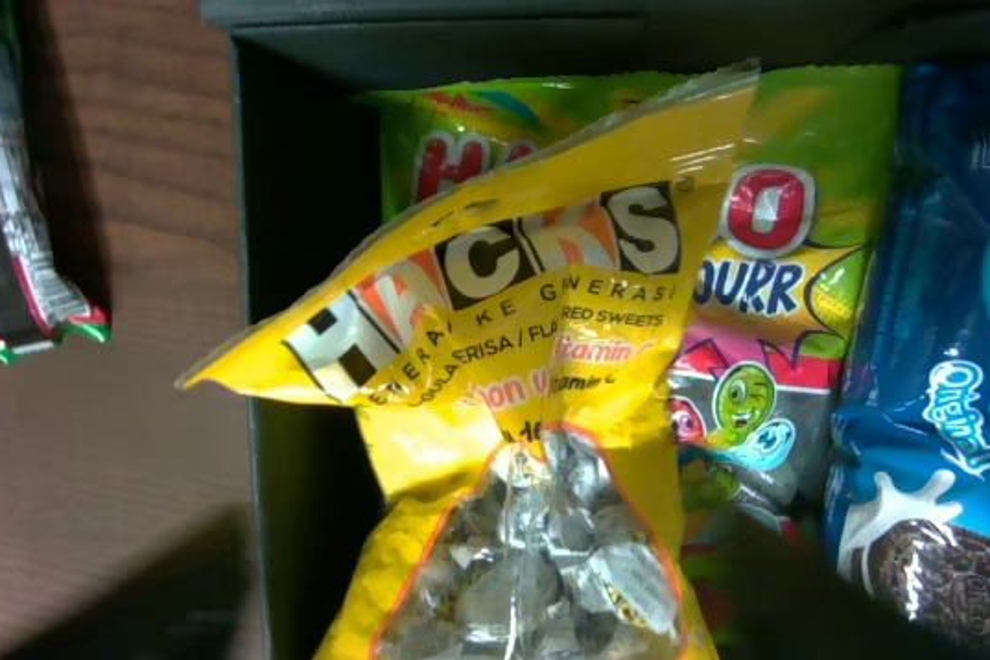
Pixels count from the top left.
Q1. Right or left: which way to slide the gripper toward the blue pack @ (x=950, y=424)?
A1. right

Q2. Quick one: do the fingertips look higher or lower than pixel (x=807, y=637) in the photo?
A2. higher

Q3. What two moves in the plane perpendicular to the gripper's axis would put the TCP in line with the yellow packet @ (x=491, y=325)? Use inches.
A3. right: 0.1in; up: 0.8in

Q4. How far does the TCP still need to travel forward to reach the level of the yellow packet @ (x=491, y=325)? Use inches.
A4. 1.6in

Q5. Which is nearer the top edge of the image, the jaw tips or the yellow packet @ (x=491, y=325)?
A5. the yellow packet @ (x=491, y=325)

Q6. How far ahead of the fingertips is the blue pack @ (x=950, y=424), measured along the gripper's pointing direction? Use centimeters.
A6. 4.3cm

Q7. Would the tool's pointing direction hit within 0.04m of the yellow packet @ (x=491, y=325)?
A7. yes

